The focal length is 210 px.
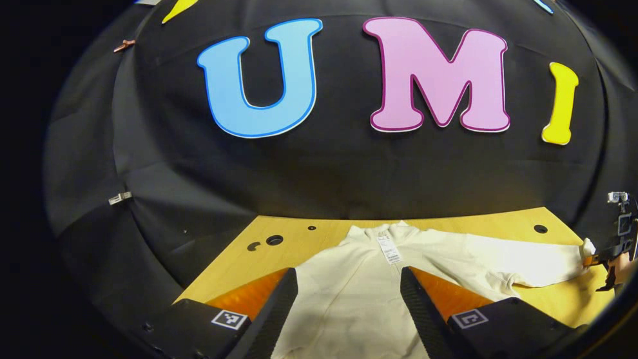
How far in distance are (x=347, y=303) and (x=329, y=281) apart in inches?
2.97

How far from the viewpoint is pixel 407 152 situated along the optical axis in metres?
0.450

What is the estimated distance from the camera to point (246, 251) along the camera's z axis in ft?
1.748

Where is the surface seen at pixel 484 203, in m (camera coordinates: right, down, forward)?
(0.498, 0.086, 0.473)

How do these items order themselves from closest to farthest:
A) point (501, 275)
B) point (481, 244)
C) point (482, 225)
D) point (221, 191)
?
point (501, 275), point (481, 244), point (482, 225), point (221, 191)

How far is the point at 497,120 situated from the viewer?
34.0 centimetres

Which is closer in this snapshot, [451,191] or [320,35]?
[320,35]

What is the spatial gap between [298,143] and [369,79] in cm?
23.8

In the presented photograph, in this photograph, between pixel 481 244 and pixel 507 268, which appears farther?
pixel 481 244

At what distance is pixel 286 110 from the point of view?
44.1cm

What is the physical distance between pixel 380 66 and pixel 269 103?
0.264 meters

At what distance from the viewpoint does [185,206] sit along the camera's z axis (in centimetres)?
65.3

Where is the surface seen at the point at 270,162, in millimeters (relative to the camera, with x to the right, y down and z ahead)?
(-131, -51, 549)

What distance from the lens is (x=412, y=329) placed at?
0.775 feet

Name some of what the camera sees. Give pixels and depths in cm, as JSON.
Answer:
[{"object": "wooden bench", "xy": [247, 265], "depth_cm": 47.4}]

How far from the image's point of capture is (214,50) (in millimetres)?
389

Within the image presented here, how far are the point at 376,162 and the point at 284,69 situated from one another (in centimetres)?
33.2

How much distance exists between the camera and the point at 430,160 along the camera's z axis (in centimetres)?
44.6
